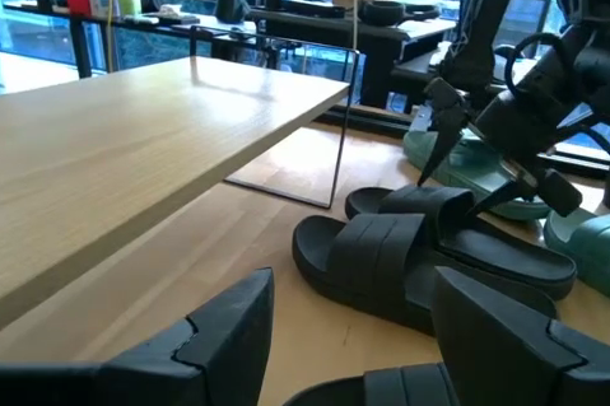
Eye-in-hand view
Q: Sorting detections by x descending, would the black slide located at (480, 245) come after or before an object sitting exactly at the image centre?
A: before
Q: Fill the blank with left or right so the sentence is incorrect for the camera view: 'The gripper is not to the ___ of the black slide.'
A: left
